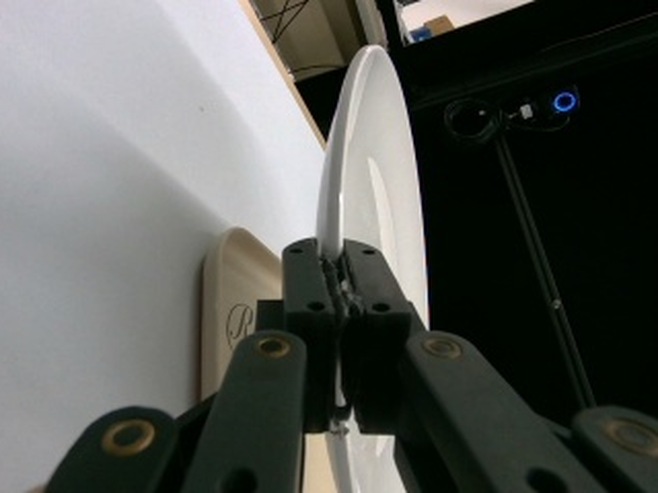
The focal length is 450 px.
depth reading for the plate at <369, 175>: 24 cm
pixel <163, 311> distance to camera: 18 cm
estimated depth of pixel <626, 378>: 113 cm
